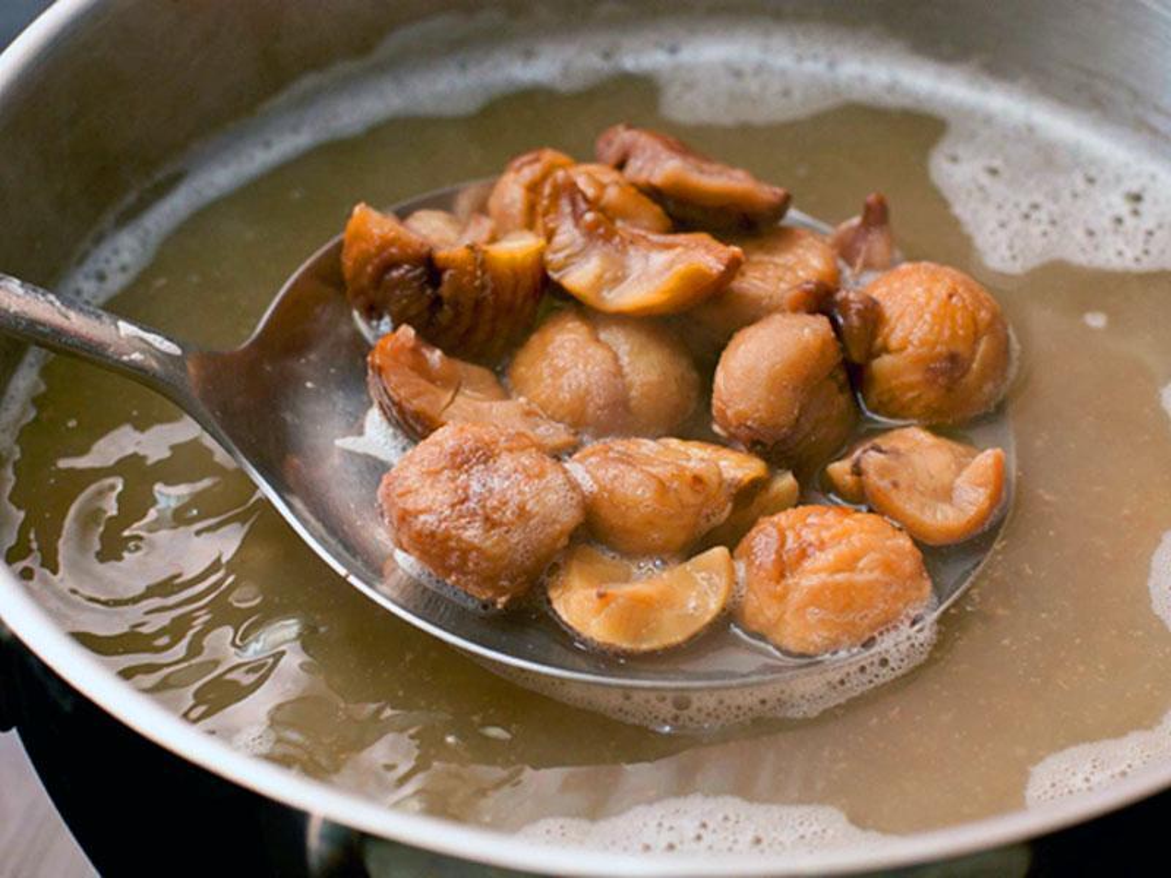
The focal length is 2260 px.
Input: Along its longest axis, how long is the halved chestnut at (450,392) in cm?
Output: 2.8
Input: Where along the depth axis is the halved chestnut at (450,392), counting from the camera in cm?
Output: 28.6
